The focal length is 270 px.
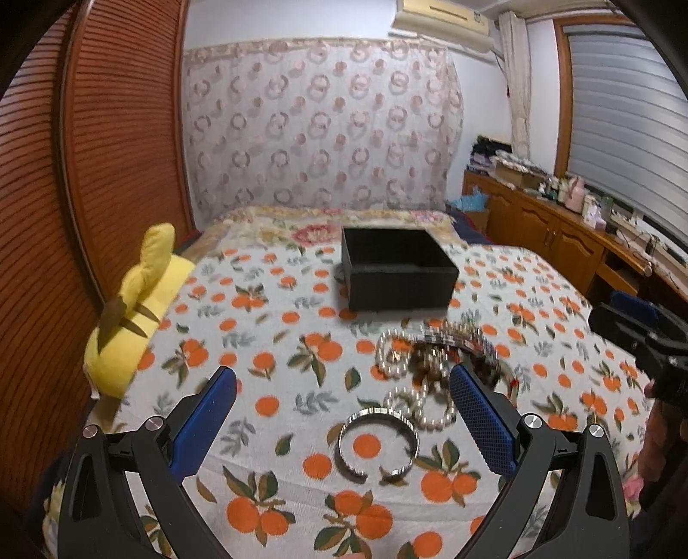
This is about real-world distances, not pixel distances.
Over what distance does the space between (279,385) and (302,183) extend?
2.060 meters

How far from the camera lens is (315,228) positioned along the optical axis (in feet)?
4.199

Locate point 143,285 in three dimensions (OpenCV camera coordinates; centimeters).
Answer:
(-40.5, -1.4, 42.4)

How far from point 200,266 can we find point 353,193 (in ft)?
6.323

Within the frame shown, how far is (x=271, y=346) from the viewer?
260 mm

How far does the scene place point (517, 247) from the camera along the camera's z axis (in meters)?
1.516

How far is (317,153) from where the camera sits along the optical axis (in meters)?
1.893

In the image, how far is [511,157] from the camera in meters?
1.456

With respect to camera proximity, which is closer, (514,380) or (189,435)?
(189,435)

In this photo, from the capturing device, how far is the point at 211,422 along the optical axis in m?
0.079

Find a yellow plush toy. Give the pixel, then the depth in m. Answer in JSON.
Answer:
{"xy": [138, 310], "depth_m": 0.421}

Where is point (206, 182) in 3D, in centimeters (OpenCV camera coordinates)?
(-115.7, -92.8, 187.3)

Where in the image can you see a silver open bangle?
(379,443)

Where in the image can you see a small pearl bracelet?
(419,405)

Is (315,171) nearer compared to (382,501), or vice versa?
(382,501)

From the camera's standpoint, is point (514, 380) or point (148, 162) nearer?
point (514, 380)

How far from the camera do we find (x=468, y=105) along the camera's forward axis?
1.693 meters

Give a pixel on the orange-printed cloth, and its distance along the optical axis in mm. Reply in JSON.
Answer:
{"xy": [275, 353], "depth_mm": 253}

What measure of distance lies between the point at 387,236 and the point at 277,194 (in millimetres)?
1910

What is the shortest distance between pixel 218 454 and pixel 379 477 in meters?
0.123

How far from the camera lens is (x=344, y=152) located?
191.2 cm
